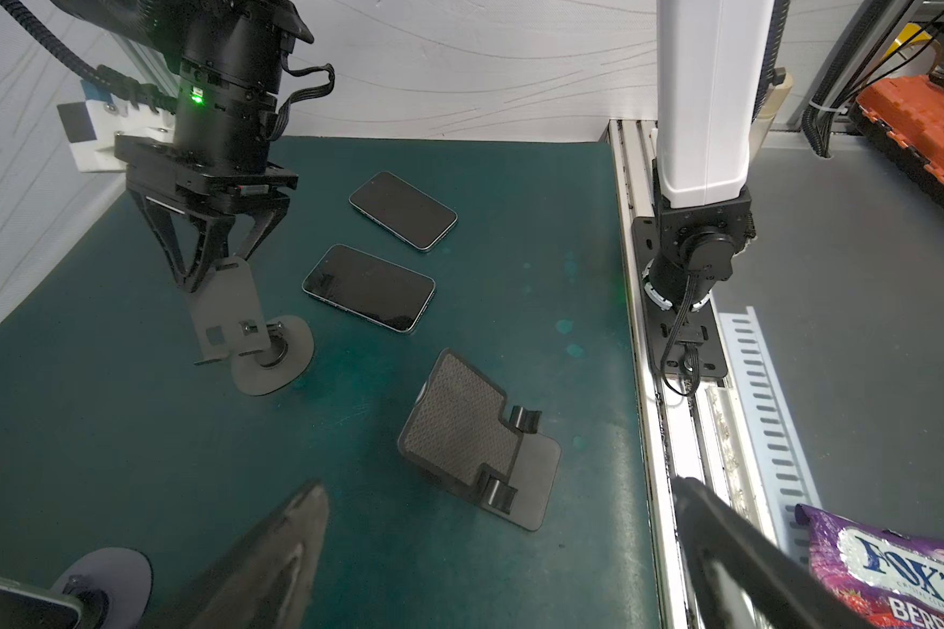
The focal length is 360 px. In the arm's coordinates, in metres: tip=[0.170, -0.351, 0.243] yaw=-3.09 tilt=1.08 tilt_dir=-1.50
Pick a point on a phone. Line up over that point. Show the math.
Phone: pixel (418, 220)
Going straight down, the gripper lands at: (512, 544)
Gap right in the picture ≈ -0.114 m
Gap up in the picture ≈ 0.331 m
Picture right, in the arm's axes = (cos(yaw), sin(yaw)) = (cos(-3.09), sin(-3.09)) = (-0.999, -0.052)
Picture up, in the arm's axes = (-sin(yaw), cos(yaw)) = (0.052, -0.999)
Move = gap right × picture right + gap up × picture up = -0.114 × (-0.999, -0.052) + 0.331 × (0.052, -0.999) = (0.131, -0.325) m
Goal = tip + move = (0.170, -0.351) + (0.131, -0.325) = (0.301, -0.676) m
Length of the move = √(0.131² + (-0.325)²) = 0.350 m
Lined up already (within 0.02 m)? 0.350 ≥ 0.02, so no
